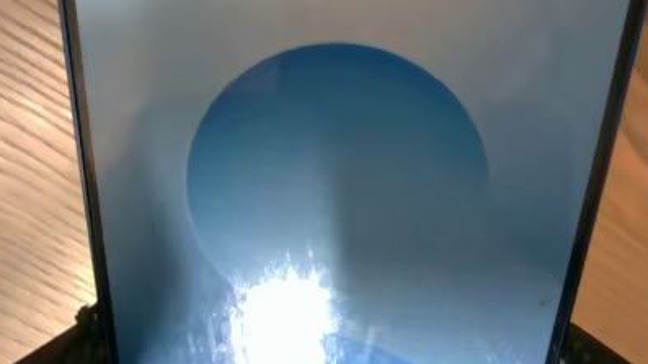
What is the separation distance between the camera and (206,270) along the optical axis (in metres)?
0.08

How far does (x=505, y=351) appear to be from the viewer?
87 millimetres

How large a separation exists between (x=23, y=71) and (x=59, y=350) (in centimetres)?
8.4

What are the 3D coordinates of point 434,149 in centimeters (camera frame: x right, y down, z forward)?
(1.6, -0.5, 7.5)

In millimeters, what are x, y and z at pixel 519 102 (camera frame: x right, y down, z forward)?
(27, -11, 72)

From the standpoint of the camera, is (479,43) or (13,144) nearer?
(479,43)

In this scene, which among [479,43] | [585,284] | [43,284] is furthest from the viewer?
[585,284]

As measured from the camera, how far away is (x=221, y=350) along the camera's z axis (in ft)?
0.29

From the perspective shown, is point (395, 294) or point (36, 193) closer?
point (395, 294)

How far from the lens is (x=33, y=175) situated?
0.482 feet

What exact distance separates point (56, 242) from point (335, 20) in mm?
126

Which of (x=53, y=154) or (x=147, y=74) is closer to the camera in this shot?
(x=147, y=74)

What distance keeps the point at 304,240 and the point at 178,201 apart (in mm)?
19

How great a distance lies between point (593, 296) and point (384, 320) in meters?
0.14

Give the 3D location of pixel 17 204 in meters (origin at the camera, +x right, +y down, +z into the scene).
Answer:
(-0.086, 0.006, 0.150)

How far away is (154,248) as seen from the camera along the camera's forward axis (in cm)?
8.1

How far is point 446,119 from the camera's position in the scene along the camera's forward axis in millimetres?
73

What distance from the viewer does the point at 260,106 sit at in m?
0.07

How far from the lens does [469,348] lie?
3.42 inches

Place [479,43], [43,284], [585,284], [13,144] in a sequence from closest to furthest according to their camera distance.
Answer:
[479,43]
[13,144]
[43,284]
[585,284]

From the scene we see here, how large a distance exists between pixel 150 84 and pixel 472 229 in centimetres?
5.0

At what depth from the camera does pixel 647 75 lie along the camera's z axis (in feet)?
0.52
